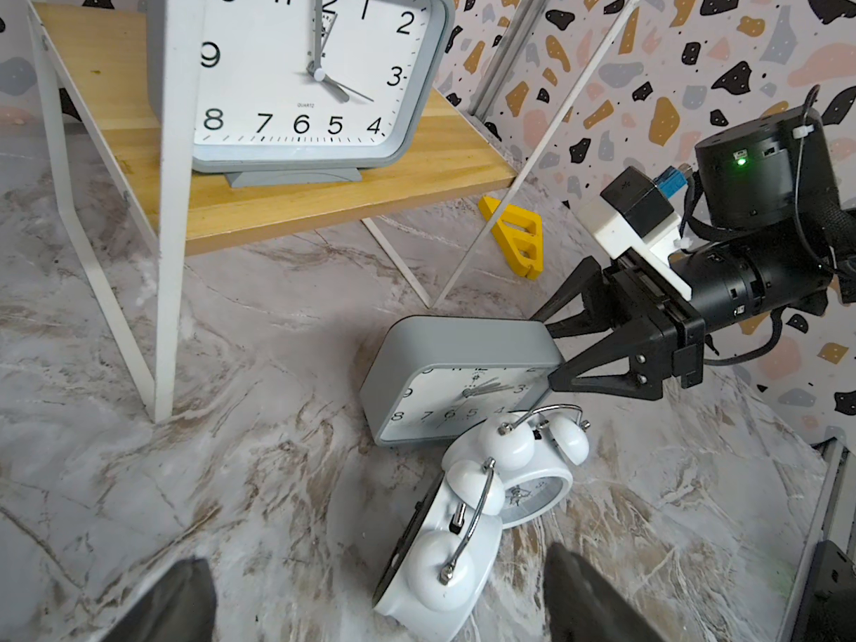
From which side of the photo should a sideways-moving cover start so that the grey rectangular alarm clock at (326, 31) stays visible longer than the white bell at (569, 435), right or left?
A: left
B: right
Answer:
B
Suppose the grey rectangular alarm clock gets carried past the white bell to its far side. Would it go left or right across the image?
A: left
B: right
Answer:
B
Starting a slow downward pan at the top of the picture, which would a viewer see before the other: the grey rectangular alarm clock or the white bell?
A: the grey rectangular alarm clock
B: the white bell
Answer:
A
